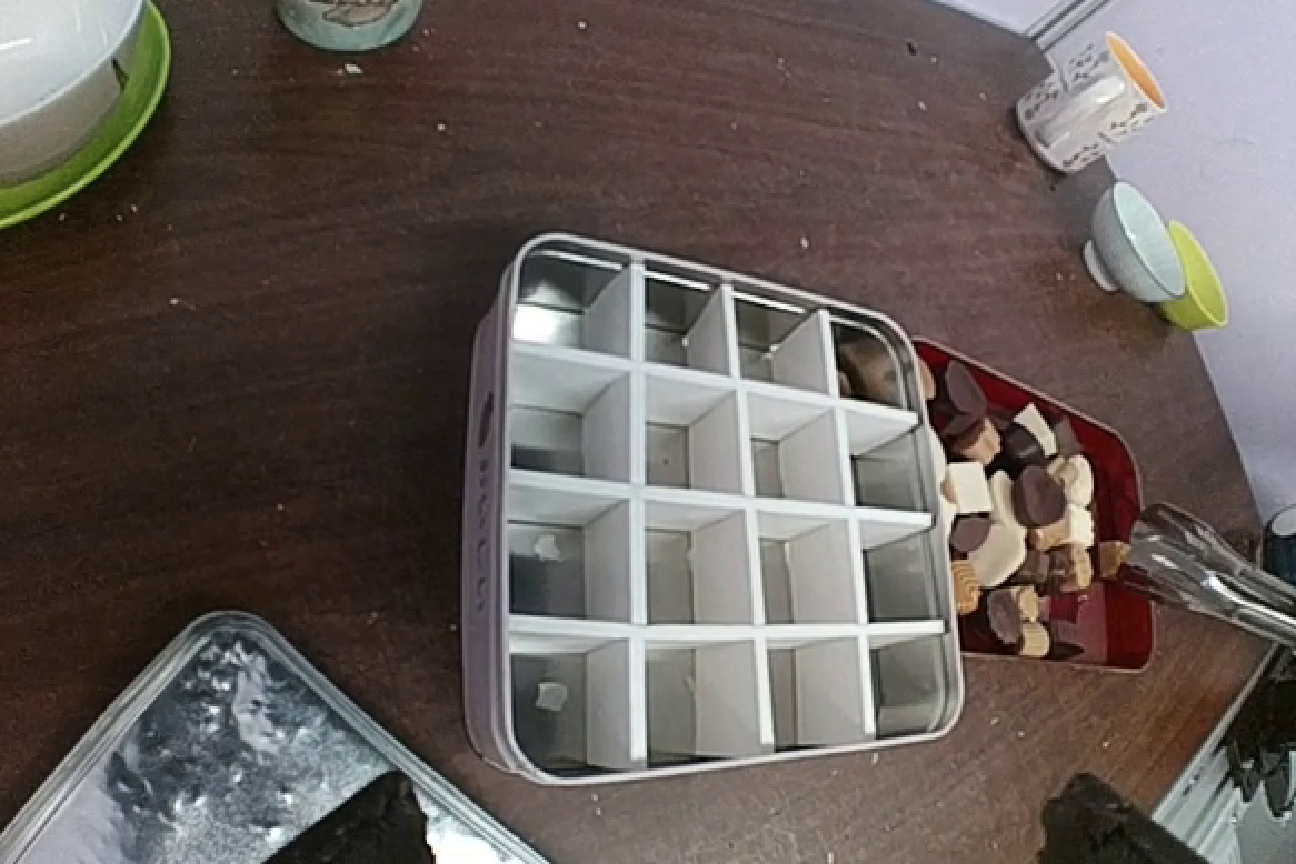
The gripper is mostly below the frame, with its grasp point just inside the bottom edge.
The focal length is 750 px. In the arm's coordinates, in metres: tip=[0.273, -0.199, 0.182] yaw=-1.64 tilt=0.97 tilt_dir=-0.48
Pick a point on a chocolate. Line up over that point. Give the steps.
Chocolate: pixel (1039, 500)
Where the gripper would land: (482, 776)
Error right in the image ≈ 0.269 m
Error up in the image ≈ 0.140 m
Image right, in the arm's axes = (cos(yaw), sin(yaw)) = (cos(-1.64), sin(-1.64)) = (-0.069, -0.998)
Image up, in the arm's axes = (-sin(yaw), cos(yaw)) = (0.998, -0.069)
Move = error right * image right + error up * image up = 0.269 * (-0.069, -0.998) + 0.140 * (0.998, -0.069) = (0.121, -0.278) m
Target = tip + move = (0.273, -0.199) + (0.121, -0.278) = (0.394, -0.477) m
Length of the move = sqrt(0.121^2 + (-0.278)^2) = 0.303 m
Lined up to begin with (within 0.02 m)? 0.303 >= 0.02, so no
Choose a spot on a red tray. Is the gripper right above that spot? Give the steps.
Red tray: pixel (1114, 616)
Where the gripper would land: (482, 776)
Error right in the image ≈ 0.389 m
Error up in the image ≈ 0.090 m
Image right, in the arm's axes = (cos(yaw), sin(yaw)) = (cos(-1.64), sin(-1.64)) = (-0.069, -0.998)
Image up, in the arm's axes = (-sin(yaw), cos(yaw)) = (0.998, -0.069)
Move = error right * image right + error up * image up = 0.389 * (-0.069, -0.998) + 0.090 * (0.998, -0.069) = (0.063, -0.394) m
Target = tip + move = (0.273, -0.199) + (0.063, -0.394) = (0.336, -0.593) m
Length of the move = sqrt(0.063^2 + (-0.394)^2) = 0.399 m
Lined up (within 0.02 m)? 0.399 >= 0.02, so no
